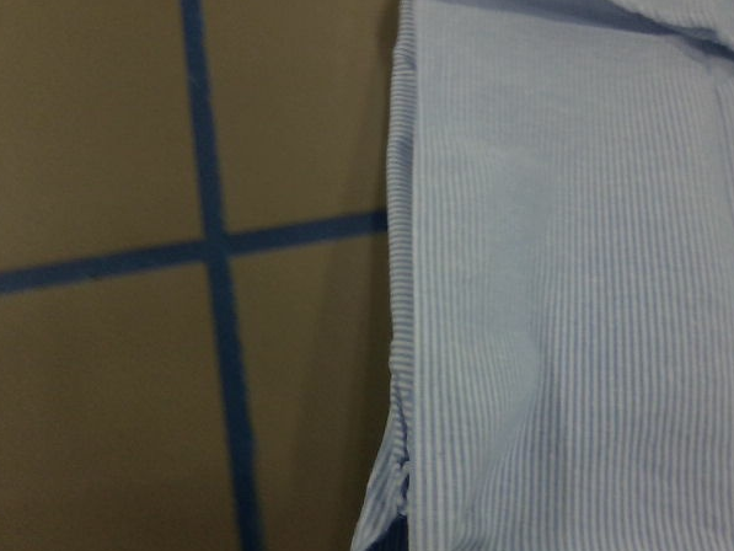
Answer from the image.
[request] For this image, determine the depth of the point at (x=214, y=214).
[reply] The z-distance from the camera to the point at (x=214, y=214) is 0.237 m.
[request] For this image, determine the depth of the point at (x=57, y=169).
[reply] The z-distance from the camera to the point at (x=57, y=169) is 0.246 m.
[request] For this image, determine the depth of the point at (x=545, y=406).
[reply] The z-distance from the camera to the point at (x=545, y=406) is 0.198 m.
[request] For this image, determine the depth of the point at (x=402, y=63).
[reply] The z-distance from the camera to the point at (x=402, y=63) is 0.258 m.
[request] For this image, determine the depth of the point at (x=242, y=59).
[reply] The z-distance from the camera to the point at (x=242, y=59) is 0.265 m.
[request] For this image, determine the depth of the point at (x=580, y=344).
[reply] The z-distance from the camera to the point at (x=580, y=344) is 0.207 m.
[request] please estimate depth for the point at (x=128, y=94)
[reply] The estimated depth of the point at (x=128, y=94) from the camera is 0.258 m.
